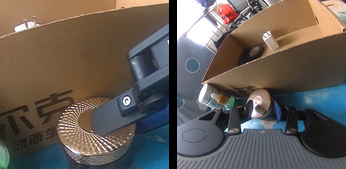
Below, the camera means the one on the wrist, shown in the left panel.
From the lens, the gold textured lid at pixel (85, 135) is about 160 mm away.
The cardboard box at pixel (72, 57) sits 174 mm from the camera.
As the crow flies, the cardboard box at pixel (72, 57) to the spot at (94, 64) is 22 mm.
